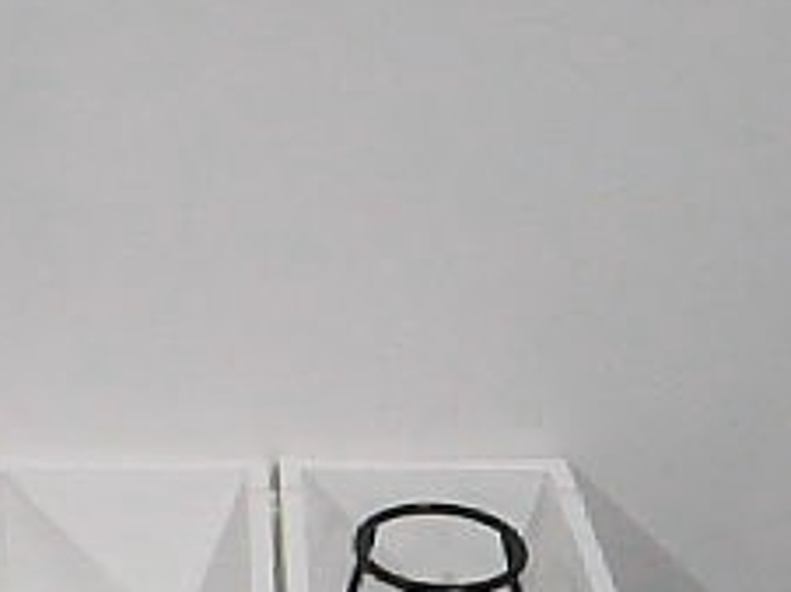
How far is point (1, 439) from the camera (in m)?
0.911
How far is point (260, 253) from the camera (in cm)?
87.2
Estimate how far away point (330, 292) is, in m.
0.879
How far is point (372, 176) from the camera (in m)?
0.854
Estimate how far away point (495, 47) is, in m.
0.828
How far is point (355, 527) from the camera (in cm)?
91.4
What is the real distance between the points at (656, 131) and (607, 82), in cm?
3.6
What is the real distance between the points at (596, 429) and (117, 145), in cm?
29.2
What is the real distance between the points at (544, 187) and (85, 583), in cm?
32.1
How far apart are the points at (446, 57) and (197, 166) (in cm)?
13.2
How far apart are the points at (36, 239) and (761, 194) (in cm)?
36.3
